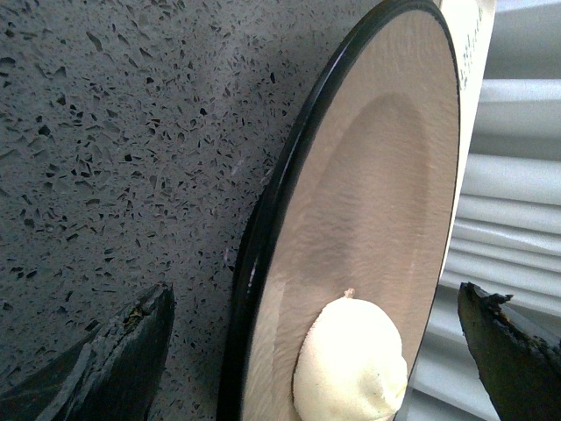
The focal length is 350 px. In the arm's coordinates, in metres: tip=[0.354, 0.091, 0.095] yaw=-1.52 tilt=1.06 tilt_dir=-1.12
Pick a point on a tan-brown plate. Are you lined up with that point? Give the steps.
Tan-brown plate: pixel (353, 212)
Where the gripper would land if it went straight down: (202, 266)
Gap right in the picture ≈ 0.072 m
Gap up in the picture ≈ 0.012 m
Picture right, in the arm's axes = (cos(yaw), sin(yaw)) = (cos(-1.52), sin(-1.52)) = (0.051, -0.999)
Picture up, in the arm's axes = (-sin(yaw), cos(yaw)) = (0.999, 0.051)
Move = gap right × picture right + gap up × picture up = 0.072 × (0.051, -0.999) + 0.012 × (0.999, 0.051) = (0.016, -0.071) m
Goal = tip + move = (0.354, 0.091) + (0.016, -0.071) = (0.370, 0.020) m
Length of the move = √(0.016² + (-0.071)²) = 0.073 m
Lined up (within 0.02 m)? 0.073 ≥ 0.02, so no
